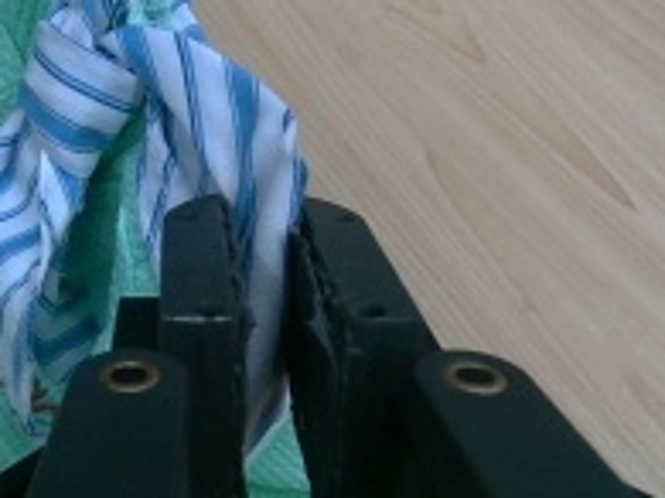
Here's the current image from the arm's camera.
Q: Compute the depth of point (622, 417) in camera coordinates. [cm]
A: 23.4cm
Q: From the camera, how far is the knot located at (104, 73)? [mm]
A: 93mm
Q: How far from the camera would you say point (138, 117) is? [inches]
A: 3.9in
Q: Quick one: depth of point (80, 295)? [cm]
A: 11.0cm
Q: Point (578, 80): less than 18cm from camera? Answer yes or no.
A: no
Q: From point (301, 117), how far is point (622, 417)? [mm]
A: 129mm
